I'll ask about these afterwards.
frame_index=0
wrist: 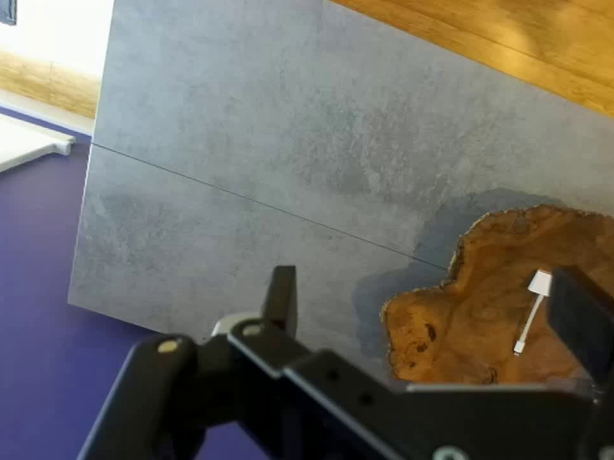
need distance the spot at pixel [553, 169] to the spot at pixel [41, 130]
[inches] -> Approximately 42.3 inches.
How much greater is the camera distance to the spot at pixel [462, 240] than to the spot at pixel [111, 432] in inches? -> The gap is 16.1 inches.
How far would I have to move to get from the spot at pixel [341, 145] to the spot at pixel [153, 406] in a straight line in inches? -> Straight line: 17.0 inches.
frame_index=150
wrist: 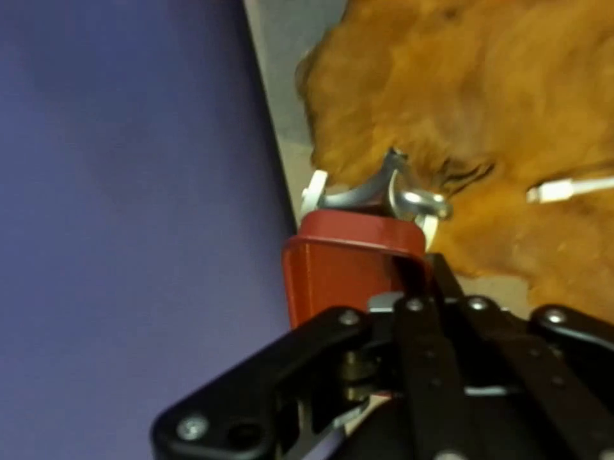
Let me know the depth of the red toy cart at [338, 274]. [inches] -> Approximately 6.6 inches.
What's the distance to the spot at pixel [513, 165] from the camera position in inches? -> Looks like 9.4 inches.
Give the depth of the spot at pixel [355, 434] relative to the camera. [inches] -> Around 3.4 inches.
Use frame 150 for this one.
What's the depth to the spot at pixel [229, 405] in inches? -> About 3.6 inches from the camera.
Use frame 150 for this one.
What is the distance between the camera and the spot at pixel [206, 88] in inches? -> 11.5 inches from the camera.
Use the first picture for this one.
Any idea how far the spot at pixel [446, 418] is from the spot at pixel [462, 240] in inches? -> Close to 17.2 inches.
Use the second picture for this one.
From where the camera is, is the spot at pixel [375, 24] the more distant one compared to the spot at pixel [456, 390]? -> Yes
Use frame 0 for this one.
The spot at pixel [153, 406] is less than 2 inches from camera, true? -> No
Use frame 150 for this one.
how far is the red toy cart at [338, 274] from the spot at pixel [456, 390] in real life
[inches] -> Around 3.4 inches, point to point.
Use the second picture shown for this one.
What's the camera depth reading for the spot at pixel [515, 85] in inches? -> 8.6 inches, roughly.
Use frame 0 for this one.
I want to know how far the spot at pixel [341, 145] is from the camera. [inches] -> Around 19.7 inches.
